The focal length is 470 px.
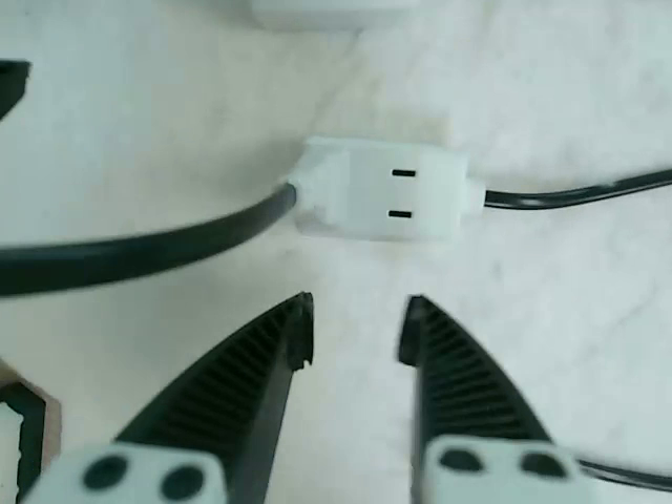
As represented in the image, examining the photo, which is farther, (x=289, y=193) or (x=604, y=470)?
(x=604, y=470)

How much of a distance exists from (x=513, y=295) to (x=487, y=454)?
0.090 m

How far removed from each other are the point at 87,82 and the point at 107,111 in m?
0.011

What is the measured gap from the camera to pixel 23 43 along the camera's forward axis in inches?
5.92

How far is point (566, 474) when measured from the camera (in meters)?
0.074

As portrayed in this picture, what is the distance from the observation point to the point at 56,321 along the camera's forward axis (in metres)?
0.166

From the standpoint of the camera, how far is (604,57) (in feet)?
0.474

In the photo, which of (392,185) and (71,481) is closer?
(71,481)

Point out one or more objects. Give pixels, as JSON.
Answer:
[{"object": "thicker black cable", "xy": [138, 253]}, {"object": "thin black wire", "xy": [578, 191]}]

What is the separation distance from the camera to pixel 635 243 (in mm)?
154

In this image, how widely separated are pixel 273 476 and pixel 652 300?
0.475 feet

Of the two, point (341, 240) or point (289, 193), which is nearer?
point (289, 193)

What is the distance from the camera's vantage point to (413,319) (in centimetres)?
12.1

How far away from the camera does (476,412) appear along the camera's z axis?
0.293 feet

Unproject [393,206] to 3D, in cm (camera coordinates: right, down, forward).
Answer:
(1.3, -1.3, 13.8)

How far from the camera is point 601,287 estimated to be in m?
0.157

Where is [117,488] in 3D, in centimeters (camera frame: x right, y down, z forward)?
(-3.4, 3.4, 6.9)

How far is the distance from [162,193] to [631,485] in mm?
193
